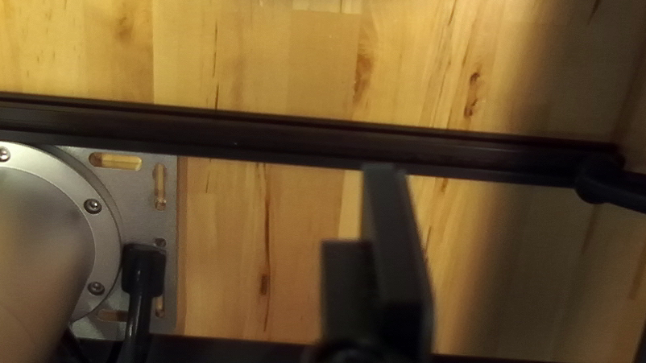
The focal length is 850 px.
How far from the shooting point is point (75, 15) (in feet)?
1.431

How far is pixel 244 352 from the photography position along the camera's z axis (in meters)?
0.656

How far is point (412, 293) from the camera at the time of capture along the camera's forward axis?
4.33 inches

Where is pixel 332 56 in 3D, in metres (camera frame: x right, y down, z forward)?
(0.005, -0.064, 0.445)

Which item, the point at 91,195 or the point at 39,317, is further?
the point at 91,195

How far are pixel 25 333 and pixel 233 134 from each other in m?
0.147

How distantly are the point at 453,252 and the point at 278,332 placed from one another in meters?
0.119

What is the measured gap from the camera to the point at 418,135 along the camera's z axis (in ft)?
1.512

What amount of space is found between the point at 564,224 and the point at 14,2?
1.043ft

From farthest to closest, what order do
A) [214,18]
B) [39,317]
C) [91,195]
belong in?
[91,195] > [214,18] > [39,317]

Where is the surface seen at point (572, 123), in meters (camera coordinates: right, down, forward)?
(0.132, -0.031, 0.461)

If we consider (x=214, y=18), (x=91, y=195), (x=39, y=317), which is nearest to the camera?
(x=39, y=317)

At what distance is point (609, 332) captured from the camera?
1.708 ft

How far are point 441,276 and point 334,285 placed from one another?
15.19 inches

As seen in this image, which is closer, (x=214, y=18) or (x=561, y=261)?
(x=214, y=18)

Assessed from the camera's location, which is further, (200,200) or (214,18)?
(200,200)

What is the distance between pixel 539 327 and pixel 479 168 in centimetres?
12.2

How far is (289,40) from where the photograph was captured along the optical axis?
442 millimetres

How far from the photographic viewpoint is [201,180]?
18.85 inches

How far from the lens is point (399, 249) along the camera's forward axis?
119mm

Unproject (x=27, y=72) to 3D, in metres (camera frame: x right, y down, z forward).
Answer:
(-0.156, -0.058, 0.450)

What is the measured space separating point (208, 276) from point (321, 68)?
0.482ft

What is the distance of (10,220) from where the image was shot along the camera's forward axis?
41.2cm
